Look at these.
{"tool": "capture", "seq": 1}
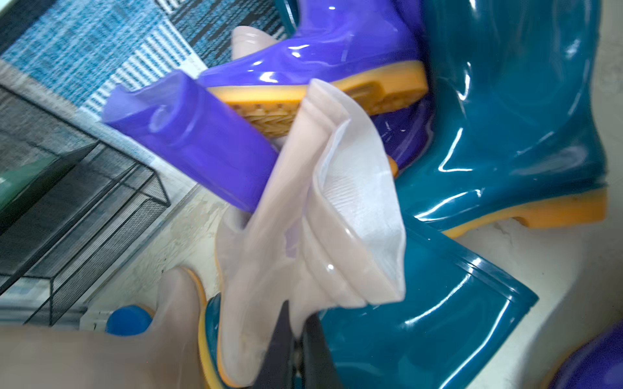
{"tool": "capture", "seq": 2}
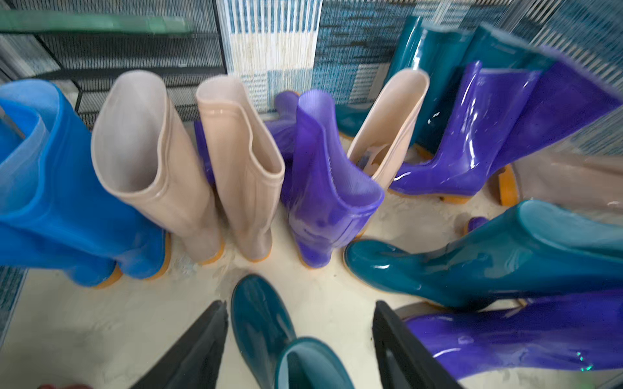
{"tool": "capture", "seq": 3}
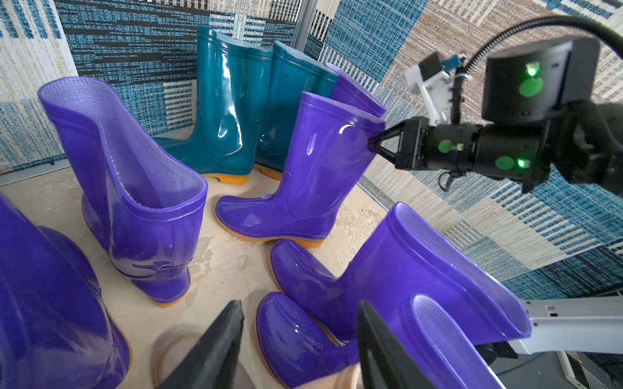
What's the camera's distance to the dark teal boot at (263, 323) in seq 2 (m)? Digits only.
0.321
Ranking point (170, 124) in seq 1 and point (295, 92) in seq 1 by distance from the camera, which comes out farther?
point (295, 92) in seq 1
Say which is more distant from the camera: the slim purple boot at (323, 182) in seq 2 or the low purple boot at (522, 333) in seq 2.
low purple boot
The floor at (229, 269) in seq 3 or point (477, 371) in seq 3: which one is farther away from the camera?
floor at (229, 269) in seq 3
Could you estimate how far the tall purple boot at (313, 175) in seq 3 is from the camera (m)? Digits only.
0.392
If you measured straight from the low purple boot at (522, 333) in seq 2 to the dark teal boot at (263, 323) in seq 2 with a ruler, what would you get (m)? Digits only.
0.337
